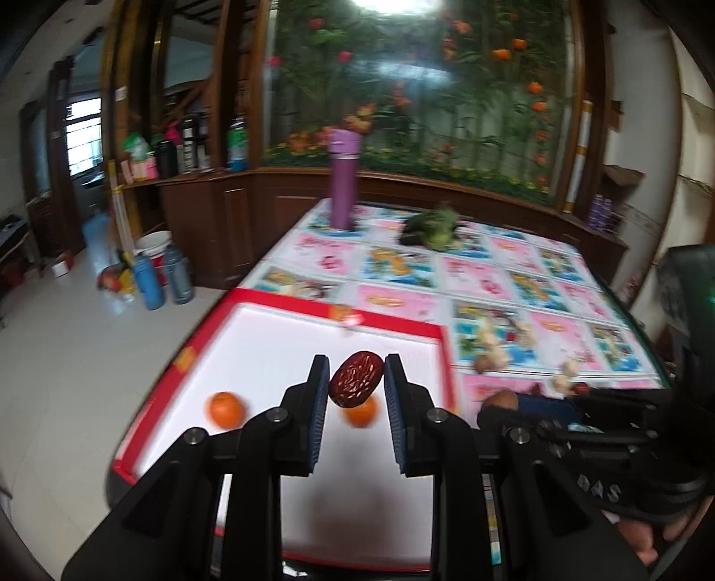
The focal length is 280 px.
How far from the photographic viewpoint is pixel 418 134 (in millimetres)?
1229

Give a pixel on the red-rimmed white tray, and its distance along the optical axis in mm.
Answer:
(393, 324), 320 mm

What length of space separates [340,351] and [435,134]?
135.9 centimetres

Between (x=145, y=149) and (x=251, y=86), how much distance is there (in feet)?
2.657

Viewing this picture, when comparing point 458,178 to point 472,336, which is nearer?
point 472,336

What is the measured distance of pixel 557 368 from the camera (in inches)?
11.55

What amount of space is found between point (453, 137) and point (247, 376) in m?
1.466

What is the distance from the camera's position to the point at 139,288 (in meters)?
1.294

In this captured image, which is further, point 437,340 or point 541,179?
point 541,179

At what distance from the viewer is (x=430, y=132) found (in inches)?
47.88

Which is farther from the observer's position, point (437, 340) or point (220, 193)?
point (220, 193)

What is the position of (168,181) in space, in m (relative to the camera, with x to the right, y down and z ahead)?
(-1.072, -0.650, 1.219)

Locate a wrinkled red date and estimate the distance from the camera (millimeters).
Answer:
(356, 379), 117 millimeters

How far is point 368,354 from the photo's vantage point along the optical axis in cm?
12.4

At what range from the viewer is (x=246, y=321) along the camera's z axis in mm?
317

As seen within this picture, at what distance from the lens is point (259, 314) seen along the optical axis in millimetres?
331

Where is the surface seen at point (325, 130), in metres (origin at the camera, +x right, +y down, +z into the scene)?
(-0.149, -0.845, 1.231)

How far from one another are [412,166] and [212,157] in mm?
1137

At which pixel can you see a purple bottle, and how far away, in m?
(342, 179), 0.544 m

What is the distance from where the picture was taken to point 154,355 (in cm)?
111.6
